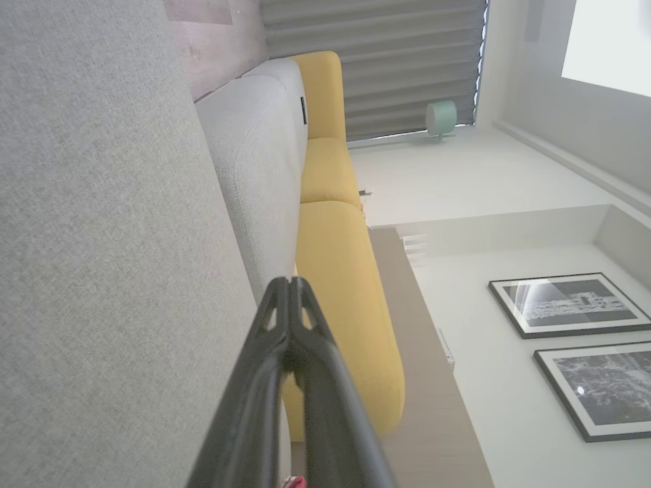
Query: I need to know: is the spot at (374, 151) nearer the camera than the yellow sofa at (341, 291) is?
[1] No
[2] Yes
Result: 1
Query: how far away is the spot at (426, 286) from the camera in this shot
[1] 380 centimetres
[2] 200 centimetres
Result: 2
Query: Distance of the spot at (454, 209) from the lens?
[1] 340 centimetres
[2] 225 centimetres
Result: 2
